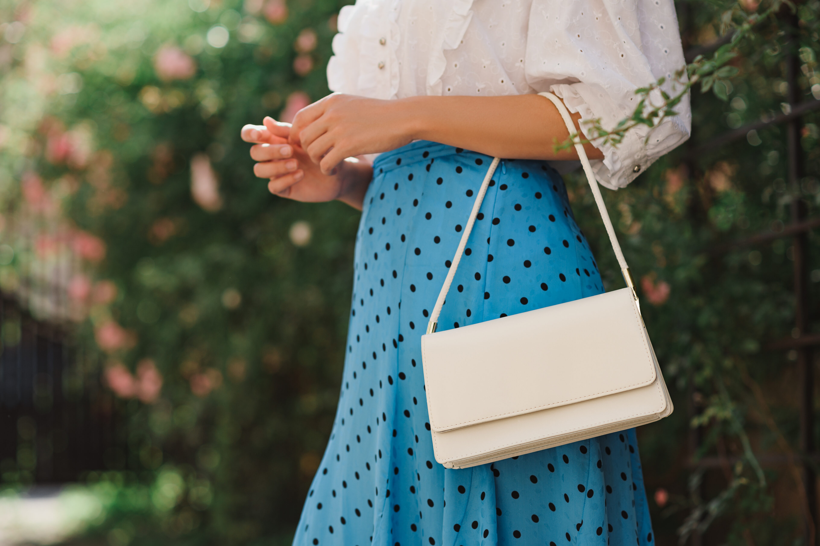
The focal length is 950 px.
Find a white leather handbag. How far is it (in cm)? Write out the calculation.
Position in the image: (539, 369)
Endpoints: (435, 431), (638, 306)
Span in pixels = √((638 − 435)² + (431 − 306)²) = 238 px
Physical span ≈ 24.0 cm
Depth = focal length × physical span / span in pixels = 950 × 24.0 / 238 = 95.8 cm
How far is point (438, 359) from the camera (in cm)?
98.5
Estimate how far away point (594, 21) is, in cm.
103.5
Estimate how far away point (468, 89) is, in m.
1.09
